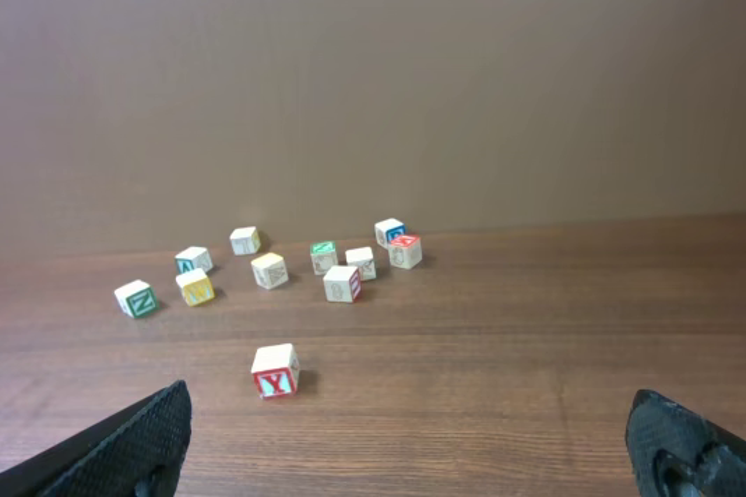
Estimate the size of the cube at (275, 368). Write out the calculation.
True span ~ 4.1 cm
Opposite edges: (271, 346), (280, 396)
Span in pixels = sqrt((280 - 271)**2 + (396 - 346)**2) = 51 px
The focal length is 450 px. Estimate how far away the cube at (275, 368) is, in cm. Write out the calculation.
Distance from the camera = focal length * true span / span in pixels = 450 * 4.1 / 51 = 36.2 cm
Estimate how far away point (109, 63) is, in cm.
57.3
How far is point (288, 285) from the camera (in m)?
0.549
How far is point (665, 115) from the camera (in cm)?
54.7
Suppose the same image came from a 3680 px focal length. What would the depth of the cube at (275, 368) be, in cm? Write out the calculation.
Distance from the camera = focal length * true span / span in pixels = 3680 * 4.1 / 51 = 295.8 cm
